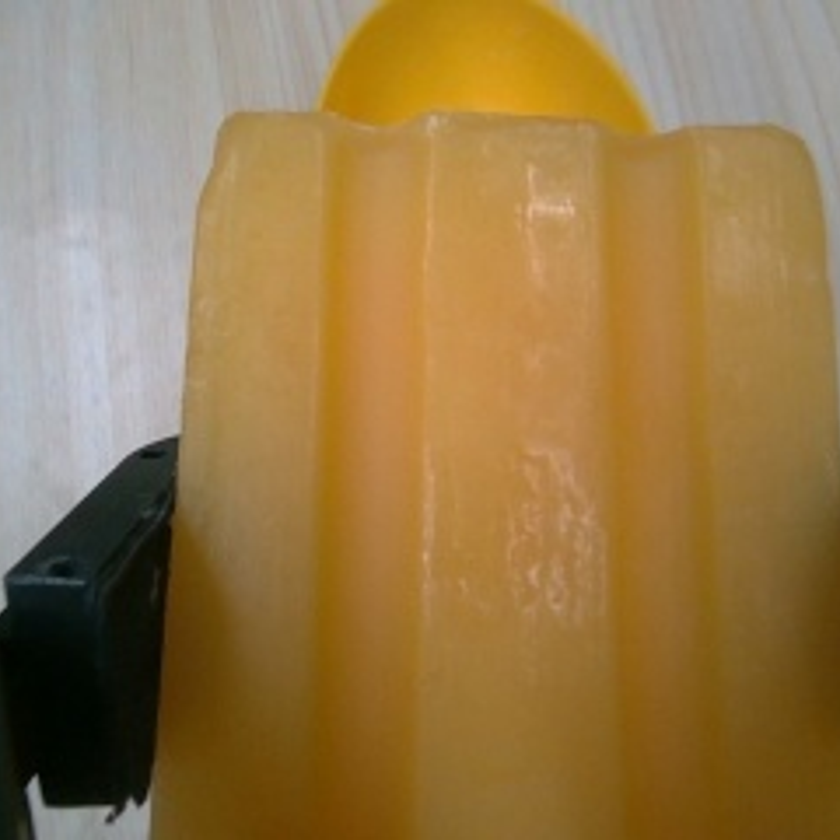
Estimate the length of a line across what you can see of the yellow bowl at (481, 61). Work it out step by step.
True span ≈ 6.0 cm
Opposite edges: (338, 59), (618, 67)
Apparent span = √((618 - 338)² + (67 - 59)²) = 280 px
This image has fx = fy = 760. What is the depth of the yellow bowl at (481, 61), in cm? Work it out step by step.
Depth = focal length · true span / apparent span = 760 · 6.0 / 280 = 16.3 cm
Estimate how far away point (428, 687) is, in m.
0.071
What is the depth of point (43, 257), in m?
0.213
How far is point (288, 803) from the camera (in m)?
0.072
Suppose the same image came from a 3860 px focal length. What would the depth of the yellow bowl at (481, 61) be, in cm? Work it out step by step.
Depth = focal length · true span / apparent span = 3860 · 6.0 / 280 = 82.7 cm
